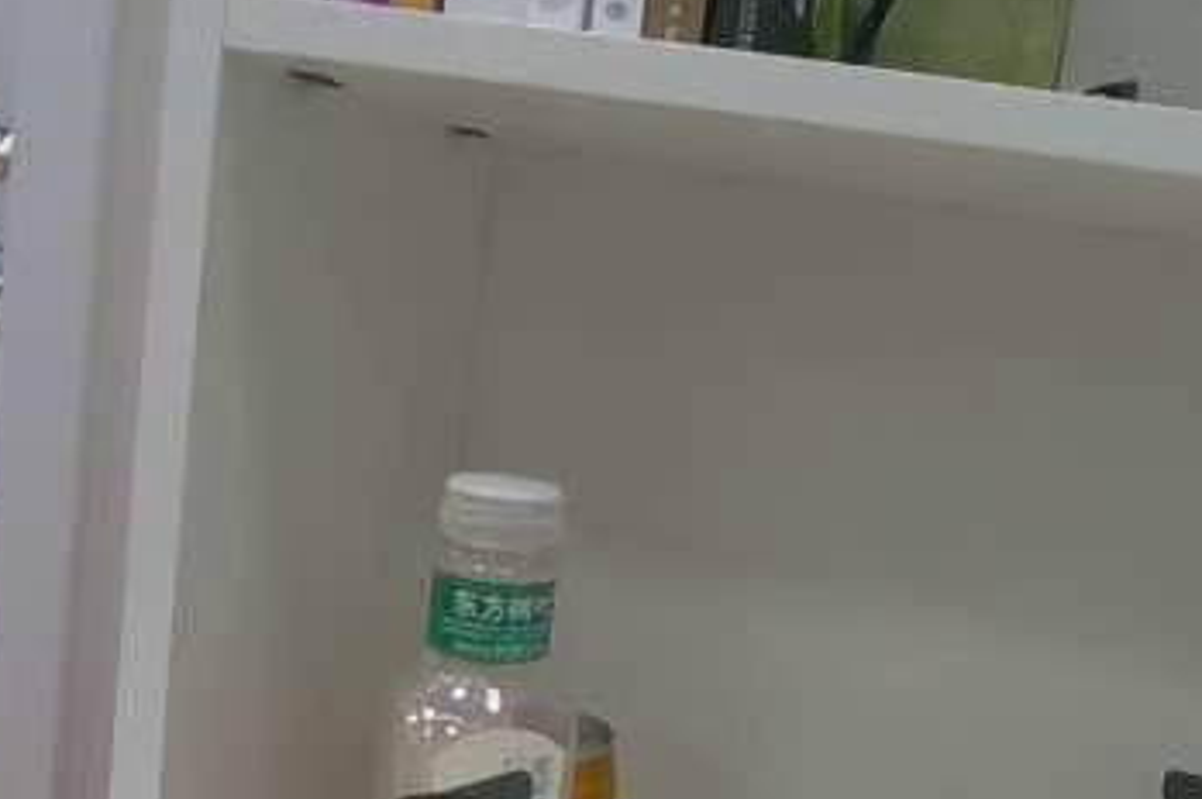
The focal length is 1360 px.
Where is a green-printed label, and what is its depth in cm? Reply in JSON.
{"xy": [487, 621], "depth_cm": 44.3}
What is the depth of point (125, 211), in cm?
69.0
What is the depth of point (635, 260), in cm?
64.2
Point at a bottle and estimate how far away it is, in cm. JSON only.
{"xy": [480, 718], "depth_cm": 44.1}
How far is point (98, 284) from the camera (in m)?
0.69
